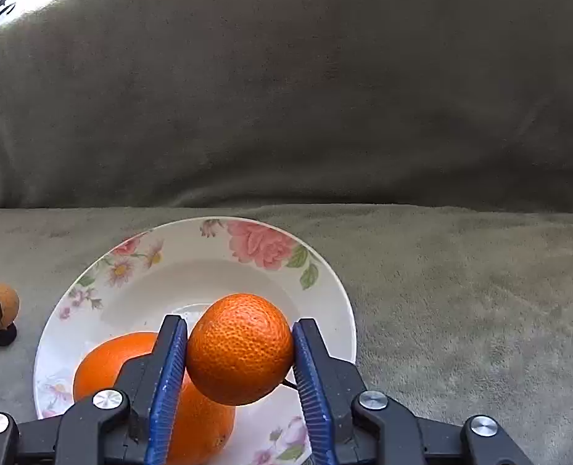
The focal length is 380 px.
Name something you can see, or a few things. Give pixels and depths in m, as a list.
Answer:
- backrest (324, 77): 0.239 m
- floral plate (332, 311): 0.191 m
- grey plush sofa seat (510, 334): 0.190 m

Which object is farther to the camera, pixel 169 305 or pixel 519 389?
pixel 169 305

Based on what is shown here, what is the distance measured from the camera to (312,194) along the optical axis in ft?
0.989

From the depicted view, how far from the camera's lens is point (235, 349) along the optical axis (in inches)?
4.16

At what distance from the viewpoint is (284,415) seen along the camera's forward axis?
0.535 feet

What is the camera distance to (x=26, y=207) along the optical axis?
374mm

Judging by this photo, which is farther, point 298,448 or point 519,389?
point 519,389

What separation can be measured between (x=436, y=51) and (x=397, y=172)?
98 mm

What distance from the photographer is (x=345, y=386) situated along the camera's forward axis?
3.47 inches

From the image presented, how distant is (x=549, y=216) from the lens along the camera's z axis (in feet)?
0.818

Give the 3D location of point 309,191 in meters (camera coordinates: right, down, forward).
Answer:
(0.019, -0.032, 0.301)

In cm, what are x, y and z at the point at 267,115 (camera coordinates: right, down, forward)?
(-1.2, -8.4, 26.5)

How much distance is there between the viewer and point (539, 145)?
236 millimetres

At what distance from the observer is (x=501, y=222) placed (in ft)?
0.827

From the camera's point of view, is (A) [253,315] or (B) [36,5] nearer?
(A) [253,315]

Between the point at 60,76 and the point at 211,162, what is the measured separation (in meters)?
0.149

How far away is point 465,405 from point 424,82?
0.646 feet

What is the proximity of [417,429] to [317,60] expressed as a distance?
223 mm
